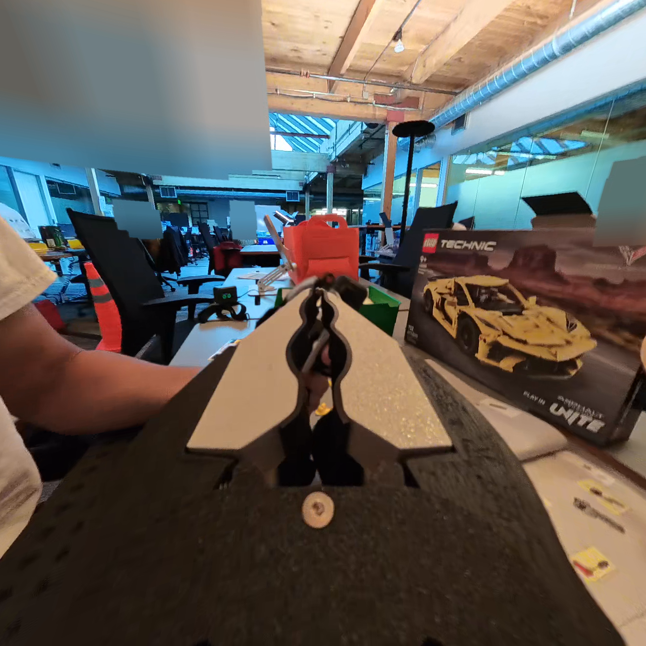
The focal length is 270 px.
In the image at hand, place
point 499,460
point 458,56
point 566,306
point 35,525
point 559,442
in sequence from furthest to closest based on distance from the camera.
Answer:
point 458,56, point 566,306, point 559,442, point 35,525, point 499,460

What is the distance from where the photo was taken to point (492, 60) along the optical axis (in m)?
3.911

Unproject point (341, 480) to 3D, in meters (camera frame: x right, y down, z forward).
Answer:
(0.017, 0.139, 0.240)

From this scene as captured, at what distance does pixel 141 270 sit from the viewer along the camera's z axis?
4.085ft

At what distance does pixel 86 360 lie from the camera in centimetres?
33.2

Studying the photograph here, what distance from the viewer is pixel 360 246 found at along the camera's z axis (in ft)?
15.620

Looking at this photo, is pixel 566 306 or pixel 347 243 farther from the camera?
pixel 347 243

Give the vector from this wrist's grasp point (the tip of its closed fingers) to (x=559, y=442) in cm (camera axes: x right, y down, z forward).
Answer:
(28.8, 16.1, 17.8)

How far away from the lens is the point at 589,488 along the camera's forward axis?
282 millimetres

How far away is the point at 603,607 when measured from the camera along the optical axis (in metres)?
0.196

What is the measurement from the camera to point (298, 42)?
373.0cm

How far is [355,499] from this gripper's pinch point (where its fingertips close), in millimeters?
112

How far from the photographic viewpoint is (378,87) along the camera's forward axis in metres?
4.552

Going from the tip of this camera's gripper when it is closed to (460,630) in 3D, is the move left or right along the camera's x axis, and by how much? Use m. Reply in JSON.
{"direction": "right", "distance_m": 0.020}

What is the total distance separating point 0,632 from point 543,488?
0.444m

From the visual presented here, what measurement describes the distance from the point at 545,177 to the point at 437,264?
15.479 ft

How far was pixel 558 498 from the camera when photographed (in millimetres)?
271

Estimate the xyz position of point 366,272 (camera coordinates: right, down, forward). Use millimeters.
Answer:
(287, -336, 1785)

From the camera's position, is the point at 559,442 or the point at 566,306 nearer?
the point at 559,442

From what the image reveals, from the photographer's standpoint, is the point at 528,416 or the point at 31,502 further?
the point at 528,416

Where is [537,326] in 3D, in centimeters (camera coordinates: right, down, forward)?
(31.6, 0.5, 40.0)

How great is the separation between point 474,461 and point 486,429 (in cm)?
1.1

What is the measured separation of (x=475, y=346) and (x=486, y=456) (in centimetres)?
49.4

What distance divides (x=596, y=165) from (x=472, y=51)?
2.271m

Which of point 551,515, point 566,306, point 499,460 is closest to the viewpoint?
point 499,460

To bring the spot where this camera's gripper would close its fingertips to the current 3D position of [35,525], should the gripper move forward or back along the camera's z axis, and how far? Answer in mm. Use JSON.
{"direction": "forward", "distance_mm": 74}

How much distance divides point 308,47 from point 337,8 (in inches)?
29.79
